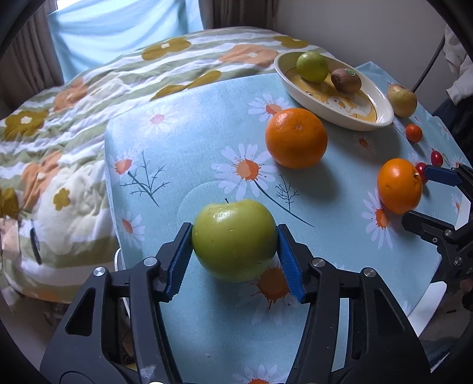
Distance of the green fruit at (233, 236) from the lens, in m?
0.090

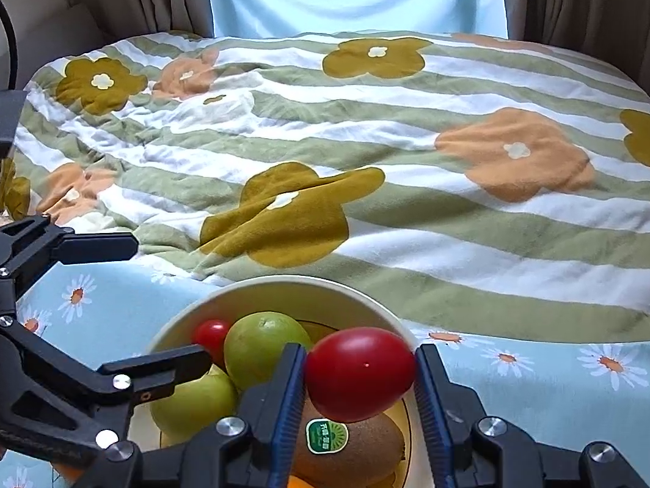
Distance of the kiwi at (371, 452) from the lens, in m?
0.166

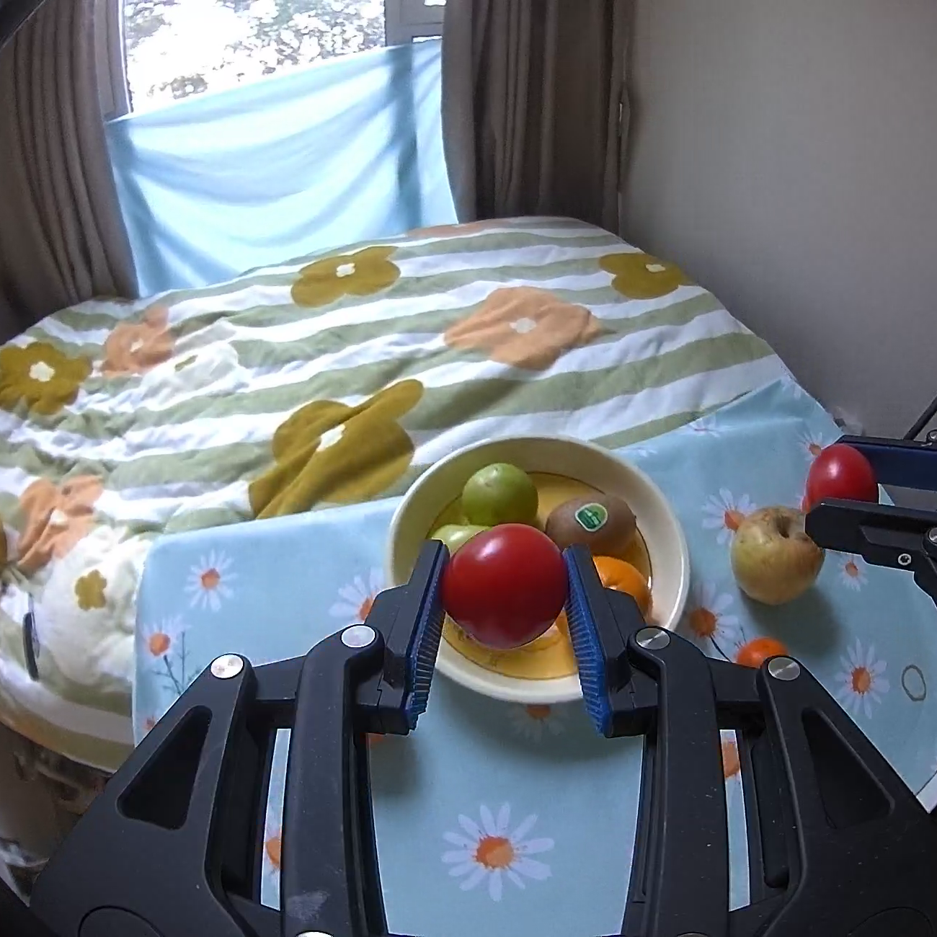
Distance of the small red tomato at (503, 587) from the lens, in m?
0.097

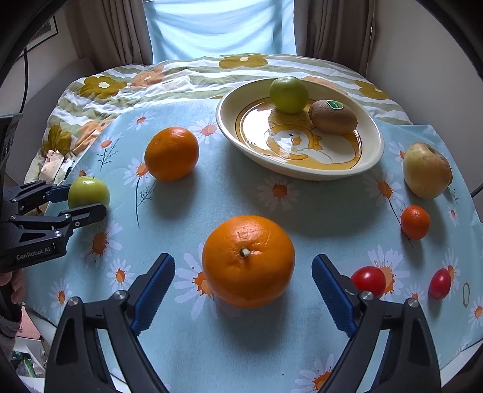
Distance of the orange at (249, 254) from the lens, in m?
0.095

